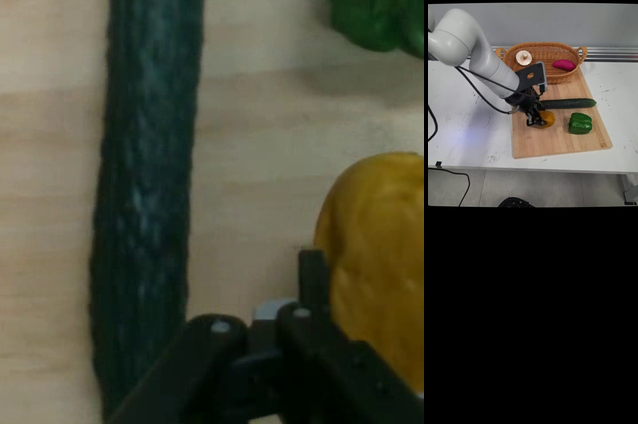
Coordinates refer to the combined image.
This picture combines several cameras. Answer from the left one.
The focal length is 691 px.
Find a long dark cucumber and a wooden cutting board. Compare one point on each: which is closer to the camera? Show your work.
Long dark cucumber: pixel (148, 146), depth ≈ 25.5 cm
Wooden cutting board: pixel (281, 136), depth ≈ 28.8 cm
Comparison: 25.5 < 28.8
Closer to the camera: long dark cucumber
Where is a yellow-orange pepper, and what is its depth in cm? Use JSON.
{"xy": [412, 266], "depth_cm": 16.5}
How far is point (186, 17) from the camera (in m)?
0.272
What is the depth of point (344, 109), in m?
0.288
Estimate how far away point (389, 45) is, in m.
0.284
